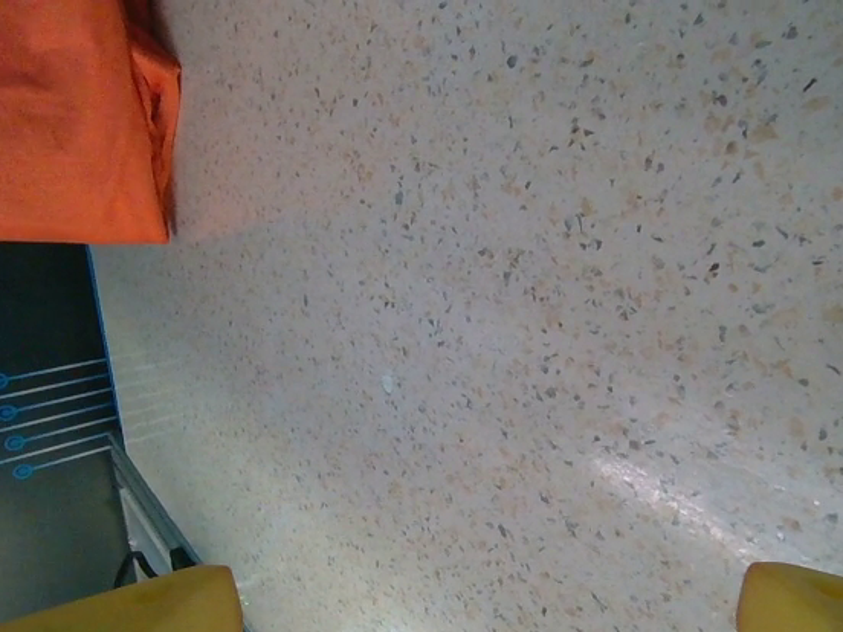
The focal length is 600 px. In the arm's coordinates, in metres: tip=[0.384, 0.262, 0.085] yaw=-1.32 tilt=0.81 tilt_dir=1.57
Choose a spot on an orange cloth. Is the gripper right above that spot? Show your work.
Orange cloth: pixel (84, 95)
Spot straight below the gripper: (703, 456)
Error right in the picture ≈ -0.322 m
Error up in the picture ≈ 0.114 m
Picture right, in the arm's axes = (cos(yaw), sin(yaw)) = (cos(-1.32), sin(-1.32)) = (0.248, -0.969)
Picture up, in the arm's axes = (-sin(yaw), cos(yaw)) = (0.969, 0.248)
Move = error right × picture right + error up × picture up = -0.322 × (0.248, -0.969) + 0.114 × (0.969, 0.248) = (0.031, 0.340) m
New position = tip + move = (0.384, 0.262) + (0.031, 0.340) = (0.415, 0.602) m
Distance to move = √(0.031² + 0.340²) = 0.341 m
Lined up (within 0.02 m)? 0.341 ≥ 0.02, so no
